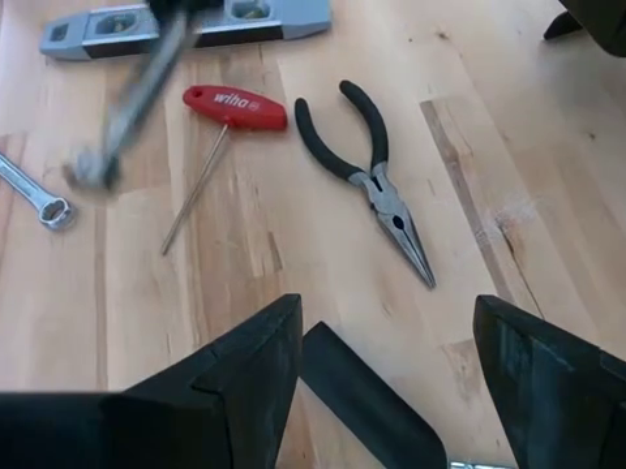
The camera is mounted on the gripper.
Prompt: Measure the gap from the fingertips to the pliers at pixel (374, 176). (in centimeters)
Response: Around 16.6 cm.

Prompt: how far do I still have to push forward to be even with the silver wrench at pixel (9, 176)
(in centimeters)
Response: Around 18.3 cm.

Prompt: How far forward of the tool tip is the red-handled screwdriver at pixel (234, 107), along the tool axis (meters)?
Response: Around 0.205 m.

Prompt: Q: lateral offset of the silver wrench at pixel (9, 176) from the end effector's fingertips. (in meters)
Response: Left 0.242 m.

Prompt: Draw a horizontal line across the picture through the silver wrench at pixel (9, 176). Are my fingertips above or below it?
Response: Below.

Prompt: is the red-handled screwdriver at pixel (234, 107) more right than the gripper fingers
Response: No.

